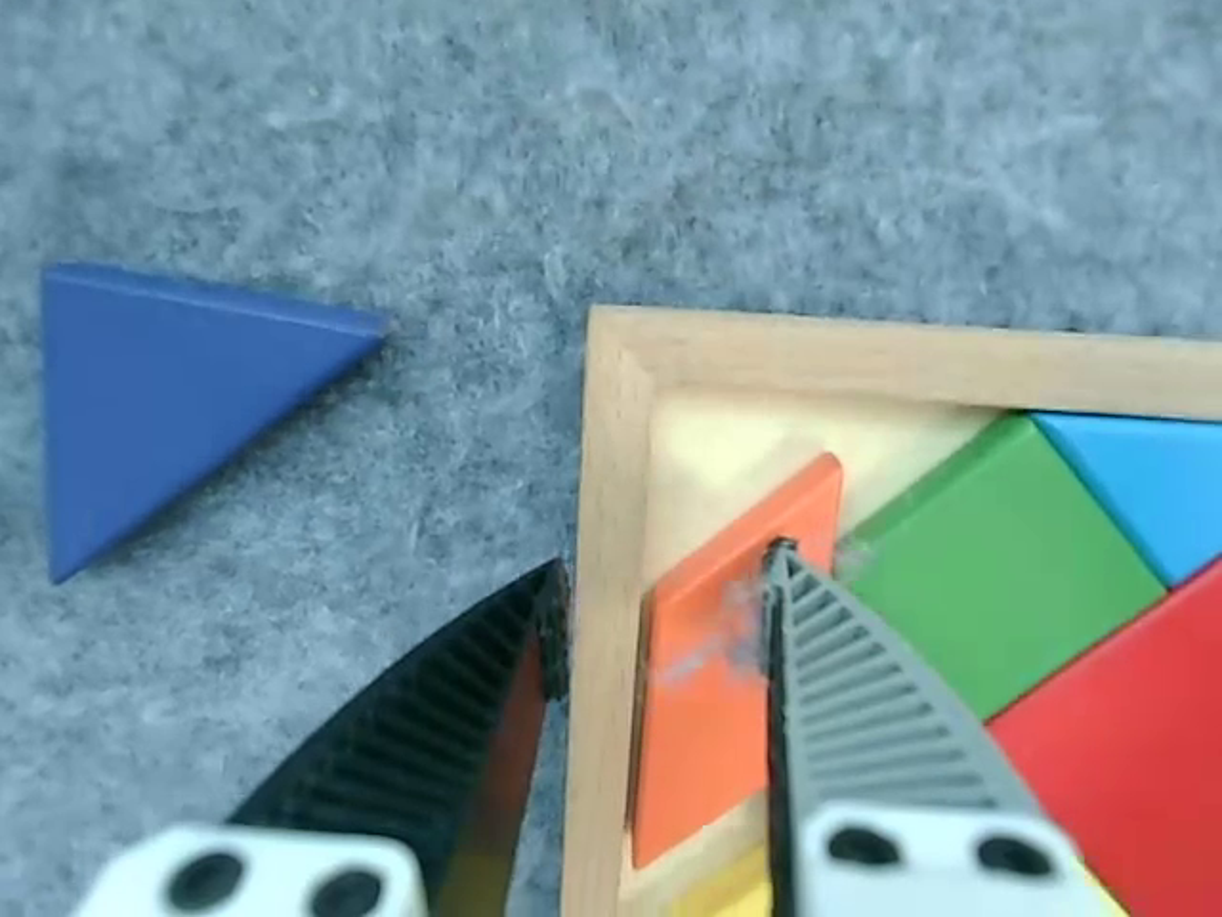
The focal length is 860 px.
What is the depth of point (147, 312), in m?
0.114
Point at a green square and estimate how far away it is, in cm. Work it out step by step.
Location: (999, 568)
Endpoints: (924, 478), (1064, 662)
Apparent span = √((1064 − 924)² + (662 − 478)²) = 231 px
True span ≈ 3.5 cm
Depth = focal length × true span / apparent span = 860 × 3.5 / 231 = 13.0 cm
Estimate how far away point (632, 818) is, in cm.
14.1
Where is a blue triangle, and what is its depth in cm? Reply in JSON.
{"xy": [1152, 469], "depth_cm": 11.8}
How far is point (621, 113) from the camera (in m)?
0.115
